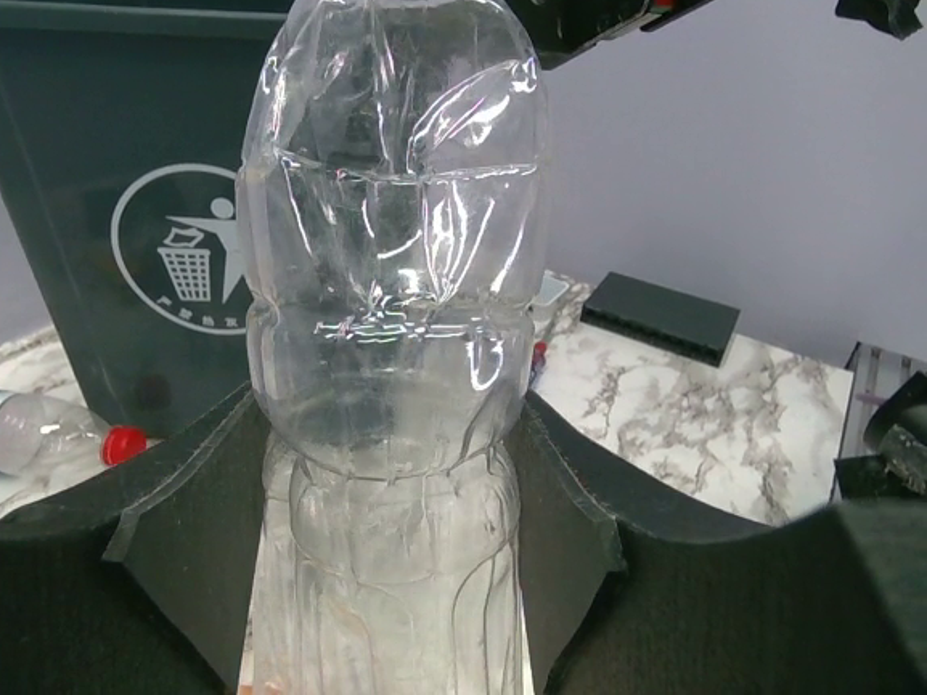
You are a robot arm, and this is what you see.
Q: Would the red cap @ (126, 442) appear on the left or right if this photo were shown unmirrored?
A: left
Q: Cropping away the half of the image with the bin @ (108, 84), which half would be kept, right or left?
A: right
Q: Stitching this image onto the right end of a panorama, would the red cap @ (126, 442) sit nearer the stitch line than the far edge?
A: yes
